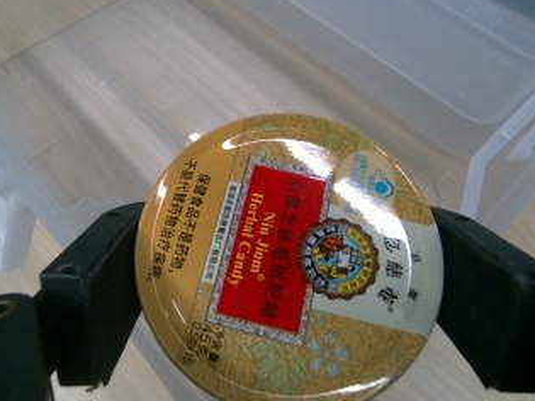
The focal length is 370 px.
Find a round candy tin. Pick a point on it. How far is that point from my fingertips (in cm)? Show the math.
Where the fingertips would meet: at (273, 218), depth ≈ 11.2 cm
Round candy tin: at (291, 250), depth ≈ 7.0 cm
Ahead = object depth - fingertip depth = 7.0 - 11.2 = -4.2 cm
Right of the fingertips ≈ 0.0 cm
Down from the fingertips ≈ 0.4 cm
Straight-line distance = √(ahead² + right² + down²) = √((-4.2)² + 0.0² + 0.4²) = 4.2 cm
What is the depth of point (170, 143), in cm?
25.1
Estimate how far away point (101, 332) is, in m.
0.07
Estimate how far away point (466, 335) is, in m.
0.07
